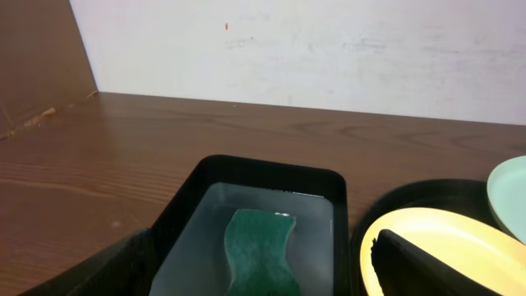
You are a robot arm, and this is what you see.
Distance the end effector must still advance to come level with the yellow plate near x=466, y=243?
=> The approach-axis offset between the TCP and the yellow plate near x=466, y=243 is 14.1 centimeters.
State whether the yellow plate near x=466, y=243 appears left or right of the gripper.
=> Compared with the jaws, the yellow plate near x=466, y=243 is off to the right.
